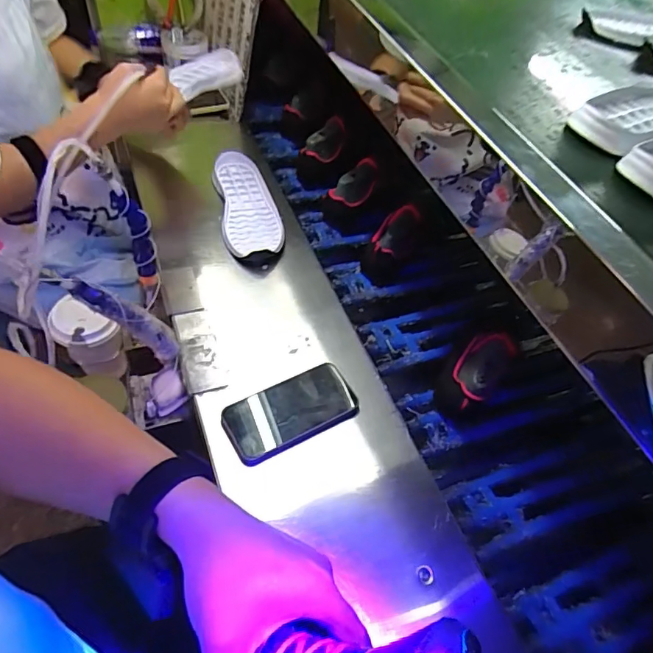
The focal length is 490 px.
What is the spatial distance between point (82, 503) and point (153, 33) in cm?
119.2

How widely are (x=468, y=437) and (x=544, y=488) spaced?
0.121 meters

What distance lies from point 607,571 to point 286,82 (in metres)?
1.190

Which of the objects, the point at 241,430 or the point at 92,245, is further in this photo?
the point at 92,245

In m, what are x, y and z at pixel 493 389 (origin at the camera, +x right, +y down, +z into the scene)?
(0.266, 0.101, 0.748)

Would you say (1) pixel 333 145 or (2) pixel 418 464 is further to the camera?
(1) pixel 333 145

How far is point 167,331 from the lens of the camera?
63.8cm

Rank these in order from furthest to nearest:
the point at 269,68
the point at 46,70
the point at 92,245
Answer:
the point at 269,68 > the point at 92,245 > the point at 46,70

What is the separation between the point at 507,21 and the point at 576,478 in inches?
43.87

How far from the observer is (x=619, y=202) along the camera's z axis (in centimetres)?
43.5

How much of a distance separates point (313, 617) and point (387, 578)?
23.8cm

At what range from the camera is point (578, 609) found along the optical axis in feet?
1.791

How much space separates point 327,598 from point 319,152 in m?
0.849

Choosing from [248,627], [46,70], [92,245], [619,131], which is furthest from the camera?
[92,245]

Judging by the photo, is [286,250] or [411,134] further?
[411,134]

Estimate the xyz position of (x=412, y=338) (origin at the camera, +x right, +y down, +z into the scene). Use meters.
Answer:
(0.144, 0.020, 0.787)

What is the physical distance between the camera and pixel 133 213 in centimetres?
66.0

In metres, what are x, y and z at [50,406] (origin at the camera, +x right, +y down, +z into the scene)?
(-0.197, 0.058, 0.361)

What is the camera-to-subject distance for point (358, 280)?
2.773ft

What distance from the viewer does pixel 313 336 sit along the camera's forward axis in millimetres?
715

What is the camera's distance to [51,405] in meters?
0.361

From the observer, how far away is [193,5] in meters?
1.268

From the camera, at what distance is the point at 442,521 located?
21.78 inches
